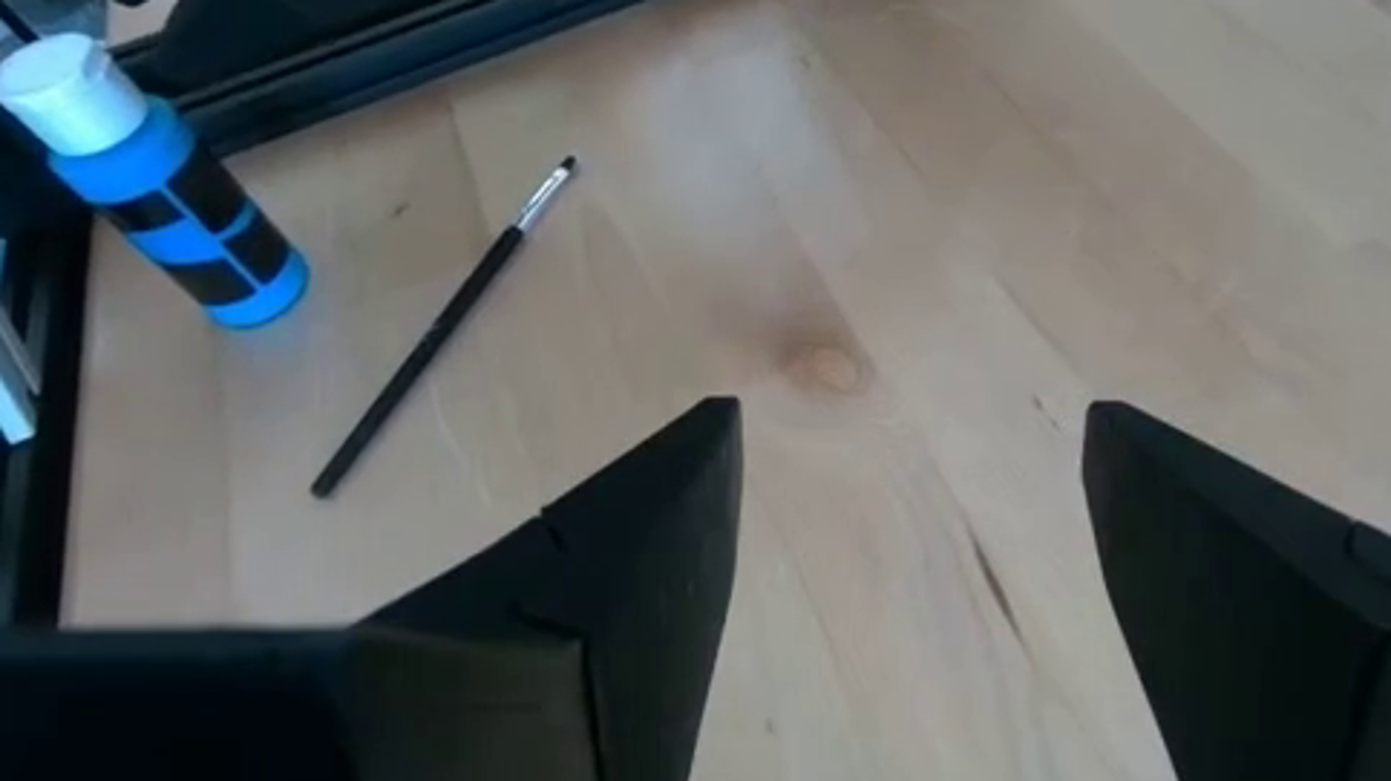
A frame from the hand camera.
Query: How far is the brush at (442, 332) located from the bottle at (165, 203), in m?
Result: About 0.084 m.
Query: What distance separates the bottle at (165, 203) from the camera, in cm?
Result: About 27.0 cm.
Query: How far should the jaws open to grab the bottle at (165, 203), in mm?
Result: About 34 mm.
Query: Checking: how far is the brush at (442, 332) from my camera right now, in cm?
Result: About 29.9 cm.
